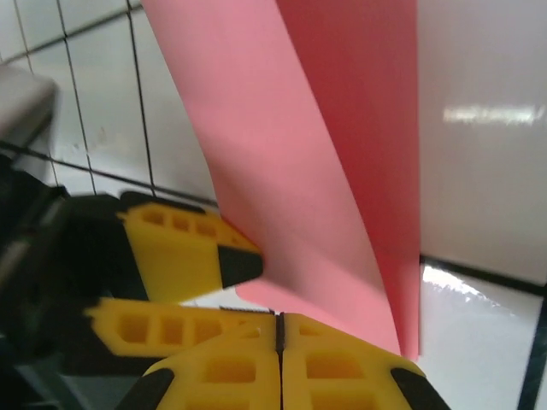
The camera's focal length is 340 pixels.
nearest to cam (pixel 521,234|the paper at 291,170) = pixel 521,234
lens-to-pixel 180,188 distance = 19 centimeters
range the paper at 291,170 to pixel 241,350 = 8 centimeters
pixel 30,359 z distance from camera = 9 centimeters
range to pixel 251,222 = 15 centimeters
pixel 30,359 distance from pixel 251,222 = 9 centimeters
